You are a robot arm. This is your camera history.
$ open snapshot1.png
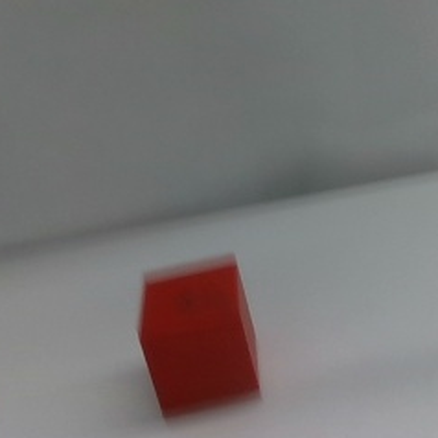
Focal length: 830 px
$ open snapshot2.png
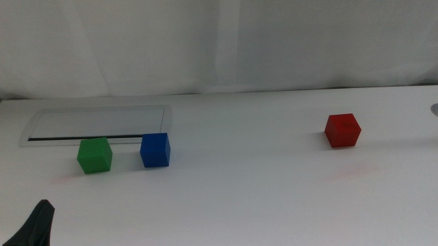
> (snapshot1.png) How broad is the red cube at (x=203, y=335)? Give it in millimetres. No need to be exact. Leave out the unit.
53
